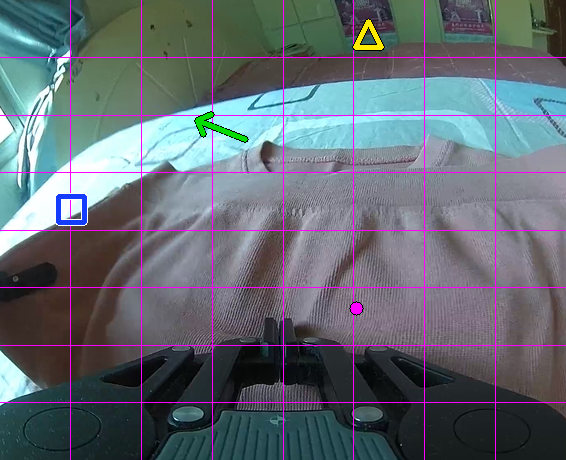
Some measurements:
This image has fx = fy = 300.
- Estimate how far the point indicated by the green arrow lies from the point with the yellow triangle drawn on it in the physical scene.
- 1958 millimetres
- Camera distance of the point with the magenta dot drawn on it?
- 147 millimetres
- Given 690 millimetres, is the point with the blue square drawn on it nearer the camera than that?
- Yes
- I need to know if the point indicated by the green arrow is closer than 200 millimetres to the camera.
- No
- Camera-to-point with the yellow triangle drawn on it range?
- 1811 millimetres
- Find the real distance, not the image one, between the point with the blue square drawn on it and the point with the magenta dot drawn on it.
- 466 millimetres
